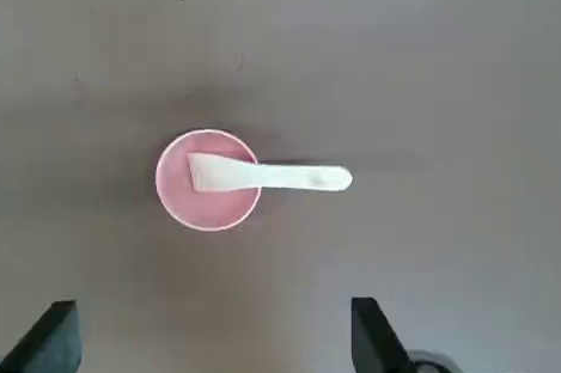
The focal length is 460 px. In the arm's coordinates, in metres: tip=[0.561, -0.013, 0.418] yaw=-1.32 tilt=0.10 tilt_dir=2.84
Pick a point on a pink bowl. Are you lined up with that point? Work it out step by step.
Pink bowl: pixel (208, 208)
Spot straight below the gripper: (256, 117)
Gap right in the picture ≈ -0.056 m
Gap up in the picture ≈ -0.106 m
Picture right, in the arm's axes = (cos(yaw), sin(yaw)) = (cos(-1.32), sin(-1.32)) = (0.248, -0.969)
Picture up, in the arm's axes = (-sin(yaw), cos(yaw)) = (0.969, 0.248)
Move = gap right · picture right + gap up · picture up = -0.056 · (0.248, -0.969) + (-0.106) · (0.969, 0.248) = (-0.117, 0.028) m
Target = tip + move = (0.561, -0.013) + (-0.117, 0.028) = (0.444, 0.015) m
Distance to move = √((-0.117)² + 0.028²) = 0.120 m
Lined up (within 0.02 m)? 0.120 ≥ 0.02, so no
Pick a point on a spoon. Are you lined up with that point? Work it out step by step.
Spoon: pixel (272, 175)
Spot straight below the gripper: (256, 117)
Gap right in the picture ≈ 0.020 m
Gap up in the picture ≈ -0.053 m
Picture right, in the arm's axes = (cos(yaw), sin(yaw)) = (cos(-1.32), sin(-1.32)) = (0.248, -0.969)
Picture up, in the arm's axes = (-sin(yaw), cos(yaw)) = (0.969, 0.248)
Move = gap right · picture right + gap up · picture up = 0.020 · (0.248, -0.969) + (-0.053) · (0.969, 0.248) = (-0.046, -0.033) m
Target = tip + move = (0.561, -0.013) + (-0.046, -0.033) = (0.515, -0.046) m
Distance to move = √((-0.046)² + (-0.033)²) = 0.057 m
Lined up (within 0.02 m)? 0.057 ≥ 0.02, so no
